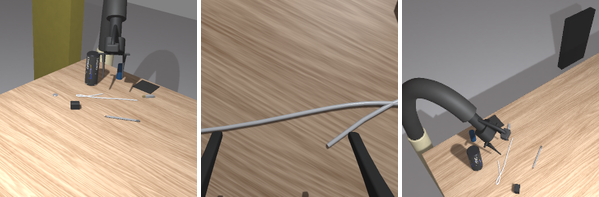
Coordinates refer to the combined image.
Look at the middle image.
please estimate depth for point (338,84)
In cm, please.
Around 19.6 centimetres.
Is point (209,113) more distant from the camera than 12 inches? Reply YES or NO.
NO.
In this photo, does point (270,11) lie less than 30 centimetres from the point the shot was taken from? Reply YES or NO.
YES.
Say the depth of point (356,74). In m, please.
Around 0.196 metres.
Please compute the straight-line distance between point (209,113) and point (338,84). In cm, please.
Around 12.7 centimetres.
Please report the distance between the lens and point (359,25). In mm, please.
Around 197 millimetres.
